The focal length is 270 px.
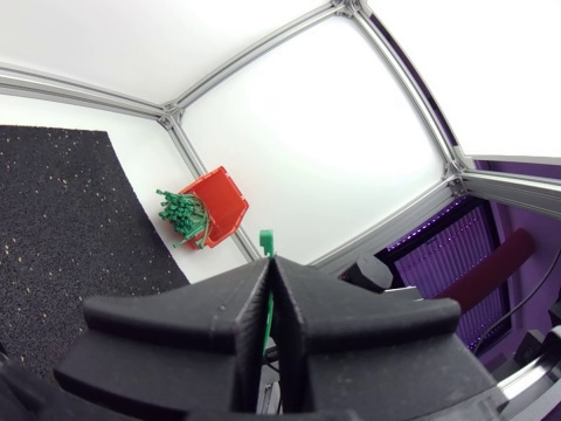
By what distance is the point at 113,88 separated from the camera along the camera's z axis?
52.5 cm

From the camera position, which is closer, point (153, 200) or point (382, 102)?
point (153, 200)

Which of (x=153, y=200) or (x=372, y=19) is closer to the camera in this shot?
(x=153, y=200)

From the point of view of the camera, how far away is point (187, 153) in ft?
2.733

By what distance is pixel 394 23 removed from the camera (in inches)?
23.16

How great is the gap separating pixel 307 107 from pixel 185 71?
40.0cm

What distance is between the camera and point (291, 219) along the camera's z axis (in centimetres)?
86.8

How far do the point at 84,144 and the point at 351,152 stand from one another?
73.0cm

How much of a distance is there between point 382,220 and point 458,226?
2.203 m

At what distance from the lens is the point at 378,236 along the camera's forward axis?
2.667 feet

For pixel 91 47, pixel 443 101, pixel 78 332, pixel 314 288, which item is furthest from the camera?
pixel 443 101

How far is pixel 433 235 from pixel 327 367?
9.245 ft

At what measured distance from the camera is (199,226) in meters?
0.549

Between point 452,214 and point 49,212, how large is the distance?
3.006 m

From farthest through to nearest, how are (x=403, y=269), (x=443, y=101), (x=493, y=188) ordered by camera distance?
(x=403, y=269) > (x=443, y=101) > (x=493, y=188)

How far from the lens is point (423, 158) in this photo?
2.571ft

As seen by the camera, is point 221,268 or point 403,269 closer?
point 221,268

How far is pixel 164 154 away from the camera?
0.716 meters

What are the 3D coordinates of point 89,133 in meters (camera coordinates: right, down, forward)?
(-0.385, -0.148, 0.417)

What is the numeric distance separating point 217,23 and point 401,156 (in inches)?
26.81

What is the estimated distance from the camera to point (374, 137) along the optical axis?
0.789 metres

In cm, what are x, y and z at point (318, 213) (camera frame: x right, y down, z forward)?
(12.3, 1.0, 85.6)

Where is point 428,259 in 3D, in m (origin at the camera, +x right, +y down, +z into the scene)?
(1.566, 0.537, 2.476)
